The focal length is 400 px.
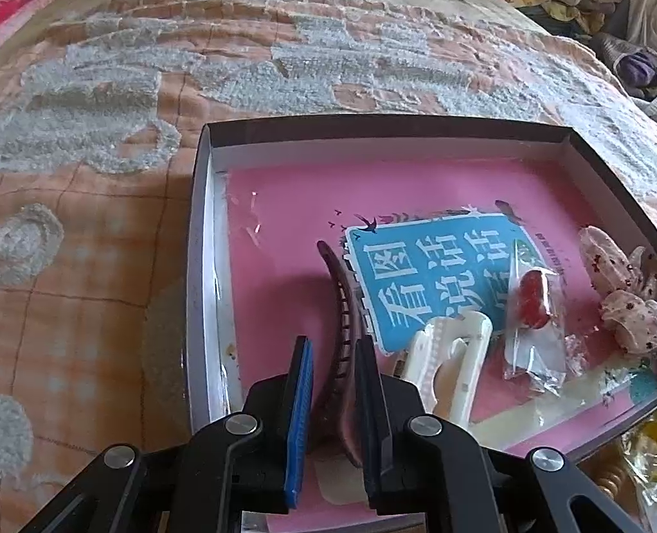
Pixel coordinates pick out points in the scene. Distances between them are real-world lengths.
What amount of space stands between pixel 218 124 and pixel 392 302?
0.495ft

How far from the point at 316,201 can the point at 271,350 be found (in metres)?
0.102

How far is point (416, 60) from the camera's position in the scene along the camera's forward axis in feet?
1.346

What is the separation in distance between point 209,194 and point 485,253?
0.550 ft

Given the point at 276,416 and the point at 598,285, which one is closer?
the point at 276,416

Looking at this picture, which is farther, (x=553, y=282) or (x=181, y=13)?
(x=181, y=13)

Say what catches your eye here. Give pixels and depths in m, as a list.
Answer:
- dark hair clip (341, 309): 0.192 m

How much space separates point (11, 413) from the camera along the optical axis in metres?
0.139

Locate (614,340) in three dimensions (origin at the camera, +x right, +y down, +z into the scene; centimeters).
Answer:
(17.9, 4.8, 19.8)

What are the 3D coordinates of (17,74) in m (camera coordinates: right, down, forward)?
(-0.397, -0.240, 0.342)

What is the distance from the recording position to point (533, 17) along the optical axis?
1212mm

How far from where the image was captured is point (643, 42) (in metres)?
1.081

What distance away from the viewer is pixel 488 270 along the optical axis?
219 mm

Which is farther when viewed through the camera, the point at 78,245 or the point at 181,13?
the point at 181,13

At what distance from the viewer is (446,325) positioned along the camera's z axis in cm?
16.7

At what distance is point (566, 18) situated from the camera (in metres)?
1.199

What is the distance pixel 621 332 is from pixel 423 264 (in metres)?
0.123

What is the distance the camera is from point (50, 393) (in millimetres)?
151
